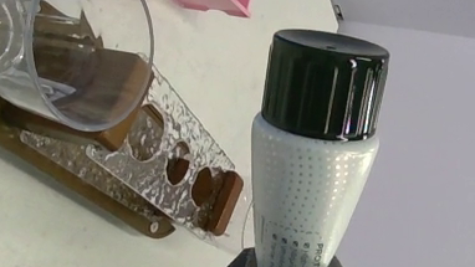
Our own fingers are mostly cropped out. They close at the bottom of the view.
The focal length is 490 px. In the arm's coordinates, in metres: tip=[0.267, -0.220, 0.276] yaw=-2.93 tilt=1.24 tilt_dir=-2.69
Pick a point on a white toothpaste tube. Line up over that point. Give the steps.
White toothpaste tube: pixel (313, 174)
Where the gripper would land: left of the image
Error right in the image ~ -0.017 m, after correcting for the viewing angle (in raw pixels, the point is right of the landing spot)
Error up in the image ~ 0.046 m
Image right, in the arm's axes = (cos(yaw), sin(yaw)) = (cos(-2.93), sin(-2.93)) = (-0.978, -0.210)
Image up, in the arm's axes = (-sin(yaw), cos(yaw)) = (0.210, -0.978)
Move = error right * image right + error up * image up = -0.017 * (-0.978, -0.210) + 0.046 * (0.210, -0.978) = (0.026, -0.041) m
Target = tip + move = (0.267, -0.220) + (0.026, -0.041) = (0.293, -0.261) m
Distance to move = sqrt(0.026**2 + (-0.041)**2) = 0.049 m
Already lined up (within 0.02 m)? 0.049 >= 0.02, so no
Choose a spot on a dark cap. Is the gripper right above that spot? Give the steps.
Dark cap: pixel (325, 83)
Where the gripper would land: left of the image
Error right in the image ~ -0.011 m, after correcting for the viewing angle (in raw pixels, the point is right of the landing spot)
Error up in the image ~ 0.064 m
Image right, in the arm's axes = (cos(yaw), sin(yaw)) = (cos(-2.93), sin(-2.93)) = (-0.978, -0.210)
Image up, in the arm's axes = (-sin(yaw), cos(yaw)) = (0.210, -0.978)
Move = error right * image right + error up * image up = -0.011 * (-0.978, -0.210) + 0.064 * (0.210, -0.978) = (0.024, -0.060) m
Target = tip + move = (0.267, -0.220) + (0.024, -0.060) = (0.291, -0.280) m
Distance to move = sqrt(0.024**2 + (-0.060)**2) = 0.065 m
Lined up (within 0.02 m)? 0.065 >= 0.02, so no
